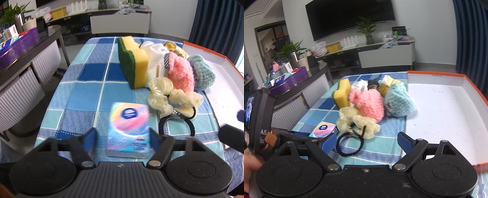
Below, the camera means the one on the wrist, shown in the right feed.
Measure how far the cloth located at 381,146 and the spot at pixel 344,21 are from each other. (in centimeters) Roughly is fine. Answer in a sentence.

distance from the cloth located at 381,146 to the spot at pixel 344,21 is roughly 177 cm

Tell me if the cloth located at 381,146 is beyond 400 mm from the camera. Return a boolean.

False

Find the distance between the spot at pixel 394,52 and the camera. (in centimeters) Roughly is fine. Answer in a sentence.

Looking through the camera, the spot at pixel 394,52 is about 111 cm away.

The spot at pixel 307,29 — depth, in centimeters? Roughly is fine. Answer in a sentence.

The z-distance from the camera to the spot at pixel 307,29 is 155 cm.

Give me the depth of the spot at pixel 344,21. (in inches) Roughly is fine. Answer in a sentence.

Relative to the camera, the spot at pixel 344,21 sits at a depth of 52 in.

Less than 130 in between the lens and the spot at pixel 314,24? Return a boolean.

True

